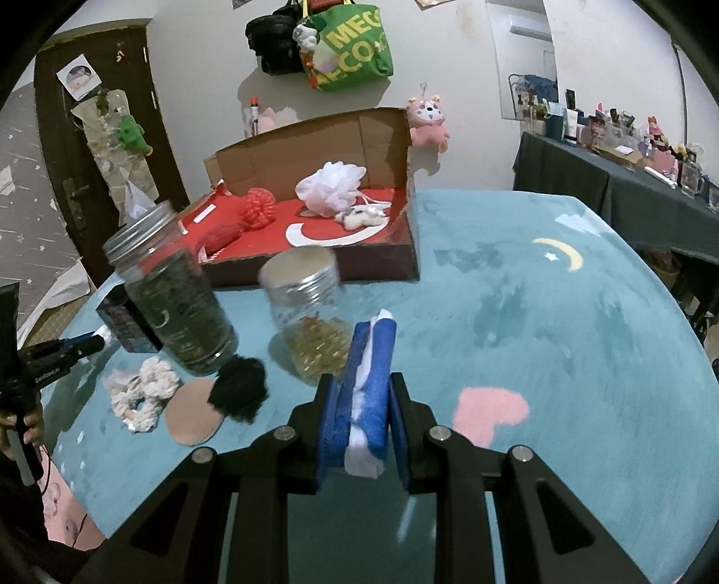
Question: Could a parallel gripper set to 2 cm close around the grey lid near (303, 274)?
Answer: No

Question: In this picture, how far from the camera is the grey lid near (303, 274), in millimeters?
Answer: About 126 mm

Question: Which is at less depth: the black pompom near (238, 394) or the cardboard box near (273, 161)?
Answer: The black pompom

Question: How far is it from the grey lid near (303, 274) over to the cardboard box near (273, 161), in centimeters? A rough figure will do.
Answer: About 40 cm

